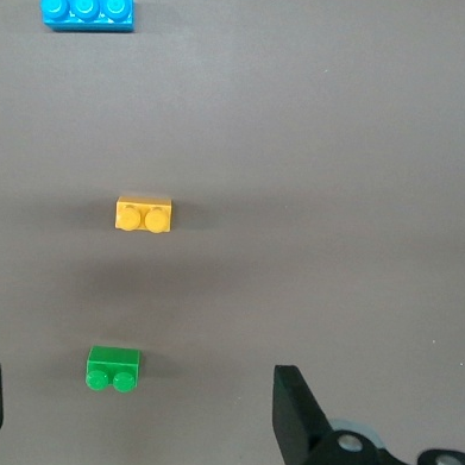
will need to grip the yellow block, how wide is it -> 3.5 centimetres
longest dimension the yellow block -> 6.0 centimetres
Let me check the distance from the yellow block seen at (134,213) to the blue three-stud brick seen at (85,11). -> 22.0 centimetres
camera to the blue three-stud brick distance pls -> 47.5 centimetres
